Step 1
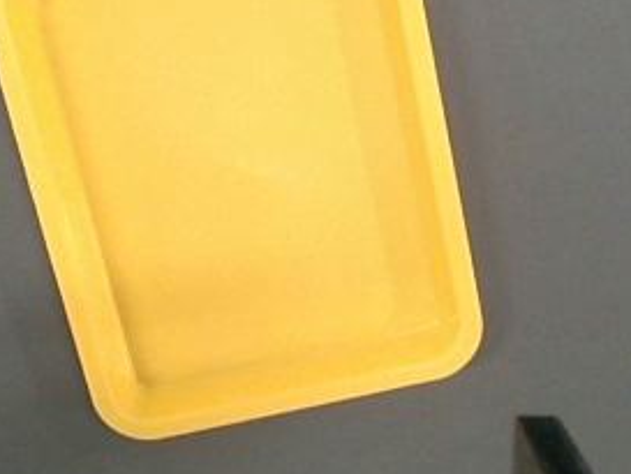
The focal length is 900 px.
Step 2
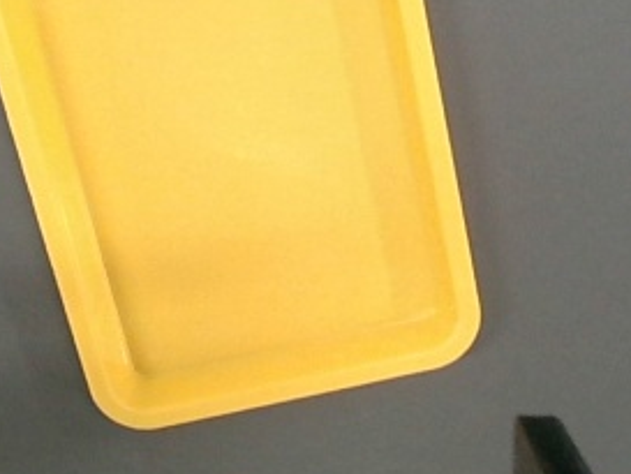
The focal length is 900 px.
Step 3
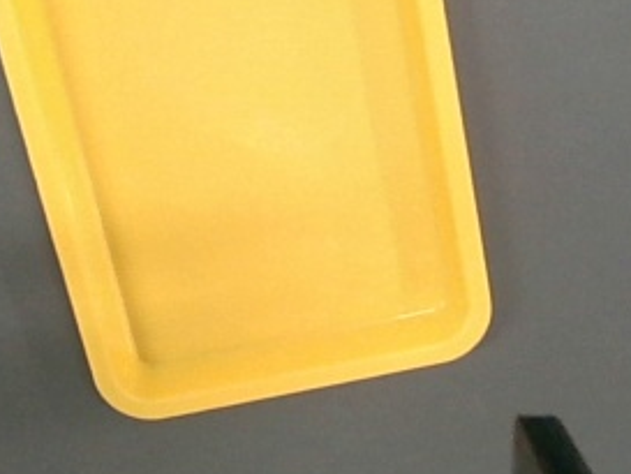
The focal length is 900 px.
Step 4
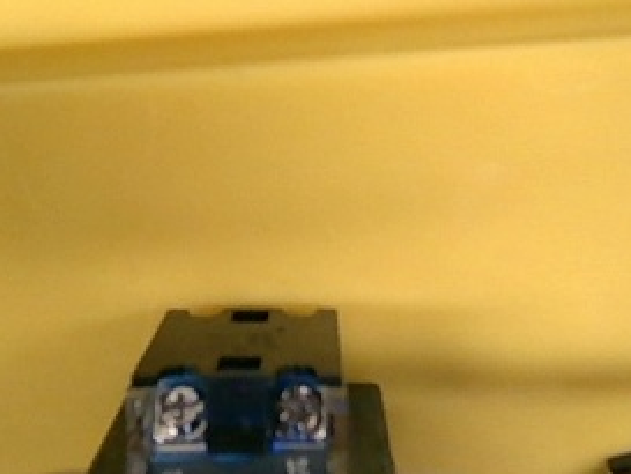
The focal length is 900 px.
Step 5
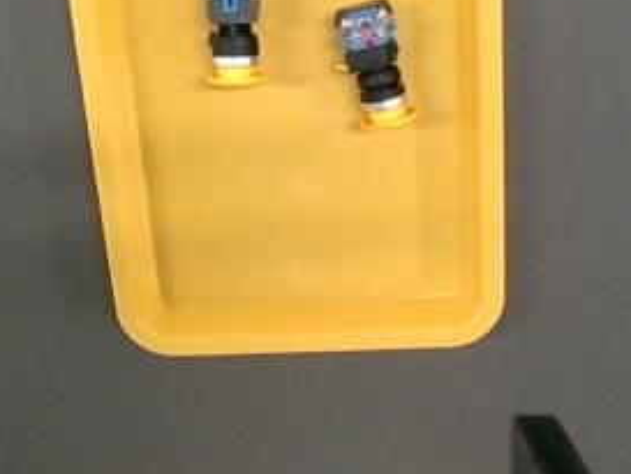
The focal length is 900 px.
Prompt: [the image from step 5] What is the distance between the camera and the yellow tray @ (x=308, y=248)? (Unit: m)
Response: About 0.632 metres.

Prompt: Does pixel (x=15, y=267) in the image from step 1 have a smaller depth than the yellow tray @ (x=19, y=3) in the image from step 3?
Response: No.

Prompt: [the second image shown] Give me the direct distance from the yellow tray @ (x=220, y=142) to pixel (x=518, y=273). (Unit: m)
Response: About 0.224 metres.

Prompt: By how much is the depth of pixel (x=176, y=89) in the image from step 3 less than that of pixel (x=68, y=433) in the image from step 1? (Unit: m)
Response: 0.087 metres.

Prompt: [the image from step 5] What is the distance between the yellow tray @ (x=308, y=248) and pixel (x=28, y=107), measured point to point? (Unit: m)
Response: About 0.216 metres.

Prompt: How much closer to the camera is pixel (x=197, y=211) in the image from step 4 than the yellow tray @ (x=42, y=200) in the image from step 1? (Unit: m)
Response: 0.413 metres.

